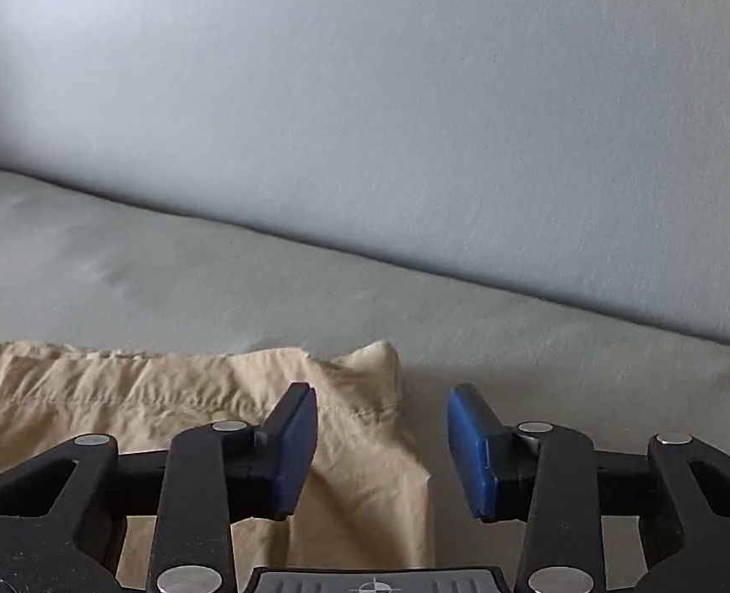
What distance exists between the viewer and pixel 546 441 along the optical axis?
0.299ft

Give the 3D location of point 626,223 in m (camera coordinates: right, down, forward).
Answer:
(0.099, -0.027, 0.223)

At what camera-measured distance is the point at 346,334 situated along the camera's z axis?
236 mm

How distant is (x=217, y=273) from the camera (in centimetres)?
27.4

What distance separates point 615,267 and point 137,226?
229 millimetres

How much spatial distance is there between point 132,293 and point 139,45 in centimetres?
13.8

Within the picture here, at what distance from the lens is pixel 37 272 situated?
29.7 centimetres

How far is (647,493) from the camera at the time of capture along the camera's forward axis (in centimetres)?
8.1

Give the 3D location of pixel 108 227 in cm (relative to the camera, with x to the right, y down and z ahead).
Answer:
(-13.6, -3.5, 31.3)

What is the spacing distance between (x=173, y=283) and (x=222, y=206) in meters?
0.061

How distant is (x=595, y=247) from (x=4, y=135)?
1.322ft

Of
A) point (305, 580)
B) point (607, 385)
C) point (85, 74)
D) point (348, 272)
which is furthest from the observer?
point (85, 74)

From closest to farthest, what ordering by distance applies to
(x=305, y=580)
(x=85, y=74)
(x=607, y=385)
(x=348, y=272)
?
(x=305, y=580) < (x=607, y=385) < (x=348, y=272) < (x=85, y=74)

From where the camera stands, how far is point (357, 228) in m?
0.281

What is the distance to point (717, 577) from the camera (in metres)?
0.056

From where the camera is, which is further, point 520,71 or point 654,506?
point 520,71

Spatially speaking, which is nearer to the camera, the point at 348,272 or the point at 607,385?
the point at 607,385

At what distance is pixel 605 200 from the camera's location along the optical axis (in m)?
0.225

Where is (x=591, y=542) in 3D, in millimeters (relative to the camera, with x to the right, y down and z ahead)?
(26, 29, 66)

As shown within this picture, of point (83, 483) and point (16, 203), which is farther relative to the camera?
point (16, 203)

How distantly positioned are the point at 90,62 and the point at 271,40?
136 mm

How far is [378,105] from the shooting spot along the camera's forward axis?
25.6cm

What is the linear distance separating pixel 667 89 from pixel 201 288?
0.206 metres
